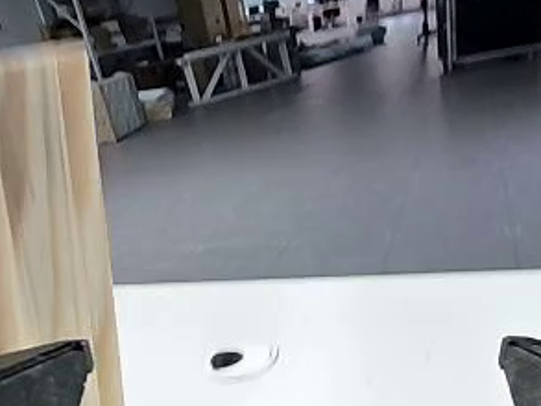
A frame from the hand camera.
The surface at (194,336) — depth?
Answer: 18.7 inches
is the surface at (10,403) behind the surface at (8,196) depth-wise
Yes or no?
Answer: no
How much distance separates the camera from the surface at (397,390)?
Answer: 14.0 inches
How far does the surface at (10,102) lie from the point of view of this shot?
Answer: 4.6 inches
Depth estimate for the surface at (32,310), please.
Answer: 4.8 inches
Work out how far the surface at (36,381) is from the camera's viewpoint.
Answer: 3.1 inches
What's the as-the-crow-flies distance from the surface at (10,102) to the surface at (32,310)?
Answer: 1.7 inches
